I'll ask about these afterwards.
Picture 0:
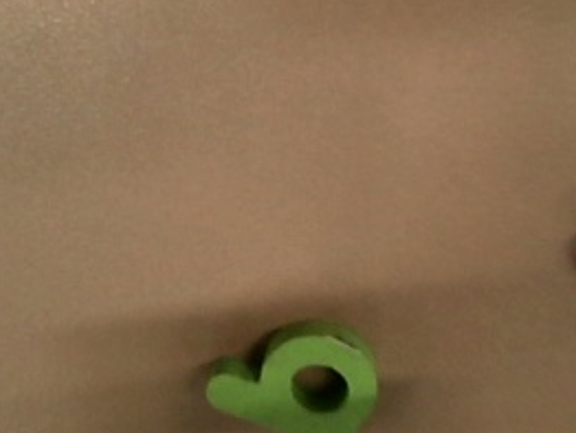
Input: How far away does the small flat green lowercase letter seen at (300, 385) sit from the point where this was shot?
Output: around 0.181 meters
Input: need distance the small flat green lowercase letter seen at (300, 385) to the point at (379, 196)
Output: around 0.044 meters
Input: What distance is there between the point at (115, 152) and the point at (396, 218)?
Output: around 0.057 meters
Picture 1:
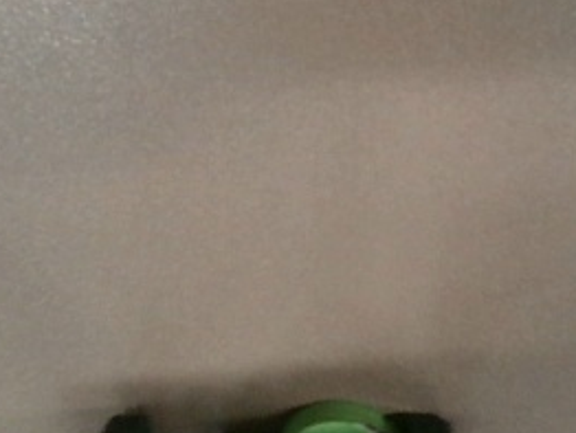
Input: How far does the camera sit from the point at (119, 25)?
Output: around 0.139 meters
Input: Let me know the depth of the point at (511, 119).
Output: around 0.138 meters
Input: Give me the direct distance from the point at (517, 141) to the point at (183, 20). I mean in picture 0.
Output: around 0.068 meters
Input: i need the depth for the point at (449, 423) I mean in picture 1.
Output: around 0.155 meters
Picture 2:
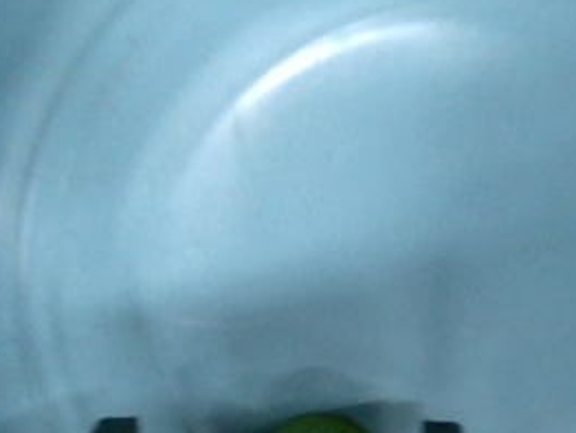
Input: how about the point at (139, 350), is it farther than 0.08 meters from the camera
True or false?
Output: true
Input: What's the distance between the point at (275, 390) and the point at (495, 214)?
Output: around 0.055 meters
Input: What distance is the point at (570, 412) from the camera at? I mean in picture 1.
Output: around 0.152 meters
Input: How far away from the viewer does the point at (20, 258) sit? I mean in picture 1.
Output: around 0.153 meters
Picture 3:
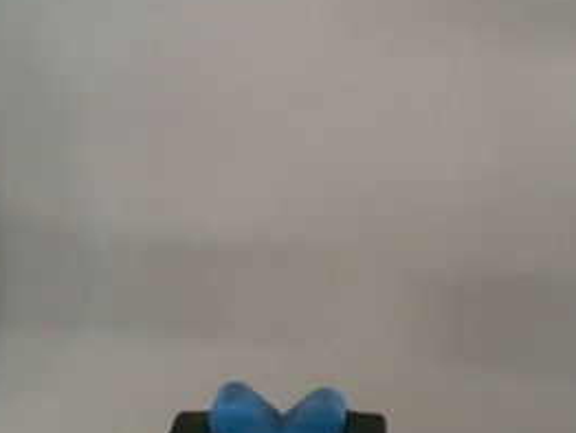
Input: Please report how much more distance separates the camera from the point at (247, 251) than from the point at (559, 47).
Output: around 0.031 meters
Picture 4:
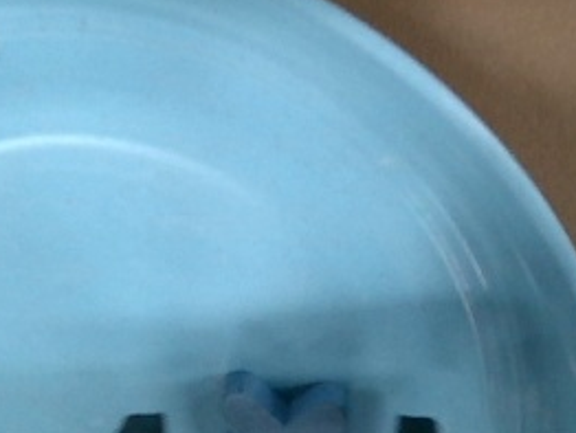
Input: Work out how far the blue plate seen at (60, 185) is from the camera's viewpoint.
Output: around 0.160 meters
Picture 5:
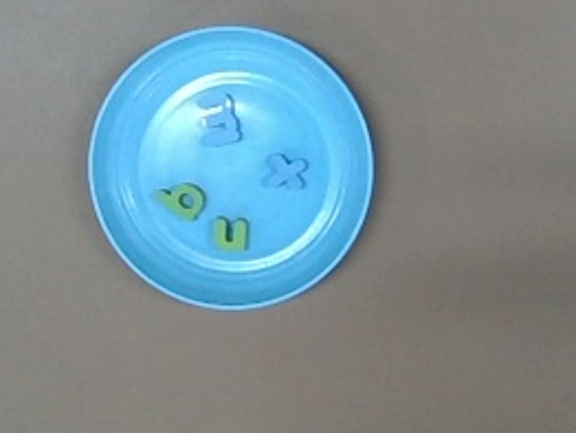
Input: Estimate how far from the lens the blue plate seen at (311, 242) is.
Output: around 0.619 meters
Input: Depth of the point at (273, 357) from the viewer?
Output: around 0.643 meters
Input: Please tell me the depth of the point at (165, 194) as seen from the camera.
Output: around 0.624 meters
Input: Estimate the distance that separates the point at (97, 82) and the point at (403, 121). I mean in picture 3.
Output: around 0.080 meters
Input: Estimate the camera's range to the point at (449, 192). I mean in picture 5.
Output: around 0.617 meters
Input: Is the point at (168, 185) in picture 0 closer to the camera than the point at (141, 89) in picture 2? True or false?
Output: false
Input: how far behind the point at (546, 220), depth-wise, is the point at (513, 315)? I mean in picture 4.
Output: around 0.020 meters
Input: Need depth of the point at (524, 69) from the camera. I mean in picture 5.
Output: around 0.601 meters
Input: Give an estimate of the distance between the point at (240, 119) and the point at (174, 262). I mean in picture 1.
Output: around 0.028 meters
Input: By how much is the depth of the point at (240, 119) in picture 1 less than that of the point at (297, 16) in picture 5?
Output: 0.462 meters
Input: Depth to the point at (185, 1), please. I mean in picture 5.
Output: around 0.607 meters
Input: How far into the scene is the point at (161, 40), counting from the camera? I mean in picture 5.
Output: around 0.612 meters
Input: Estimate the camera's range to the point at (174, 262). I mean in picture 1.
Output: around 0.150 meters
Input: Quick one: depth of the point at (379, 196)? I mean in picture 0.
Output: around 0.169 meters
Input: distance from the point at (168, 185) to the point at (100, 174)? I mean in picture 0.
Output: around 0.014 meters
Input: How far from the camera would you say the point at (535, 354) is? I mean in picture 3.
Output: around 0.228 meters
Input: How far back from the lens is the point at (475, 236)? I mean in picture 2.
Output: around 0.153 meters
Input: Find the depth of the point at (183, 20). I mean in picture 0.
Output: around 0.161 meters
